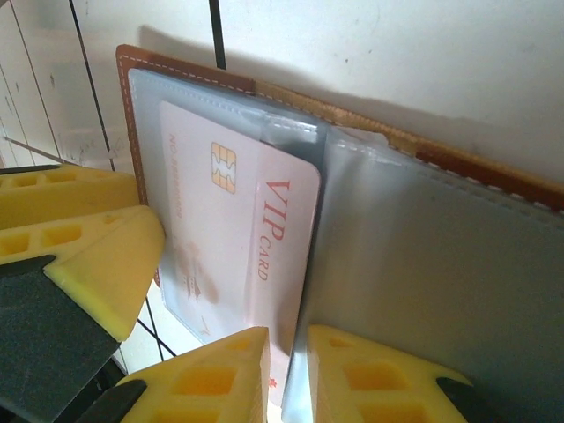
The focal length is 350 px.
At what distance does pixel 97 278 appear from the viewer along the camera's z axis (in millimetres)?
97

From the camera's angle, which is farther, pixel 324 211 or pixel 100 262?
pixel 100 262

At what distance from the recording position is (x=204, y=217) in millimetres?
101

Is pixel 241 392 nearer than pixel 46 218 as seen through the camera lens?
Yes

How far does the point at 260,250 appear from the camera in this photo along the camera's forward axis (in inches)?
3.43

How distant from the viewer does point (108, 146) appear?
0.552 ft

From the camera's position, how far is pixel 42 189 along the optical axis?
124 mm

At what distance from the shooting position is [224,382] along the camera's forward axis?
71mm

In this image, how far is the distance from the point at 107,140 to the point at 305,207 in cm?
13.3

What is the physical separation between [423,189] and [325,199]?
1.9cm

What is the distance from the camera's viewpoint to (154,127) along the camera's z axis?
0.339 feet

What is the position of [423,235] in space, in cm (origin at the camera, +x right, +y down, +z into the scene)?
(2.5, 0.4, 6.1)

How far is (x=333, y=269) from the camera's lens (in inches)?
2.97

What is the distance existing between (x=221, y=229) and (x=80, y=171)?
0.08 metres

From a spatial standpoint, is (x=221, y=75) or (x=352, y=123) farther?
(x=221, y=75)

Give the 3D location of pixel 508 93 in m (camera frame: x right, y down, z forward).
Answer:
(0.033, -0.017, 0.049)

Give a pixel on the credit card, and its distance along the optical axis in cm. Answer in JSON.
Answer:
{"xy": [238, 220], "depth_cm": 9.0}

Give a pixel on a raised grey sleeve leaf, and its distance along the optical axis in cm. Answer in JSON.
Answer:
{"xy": [423, 256], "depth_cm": 6.2}

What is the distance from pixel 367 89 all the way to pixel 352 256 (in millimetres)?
33
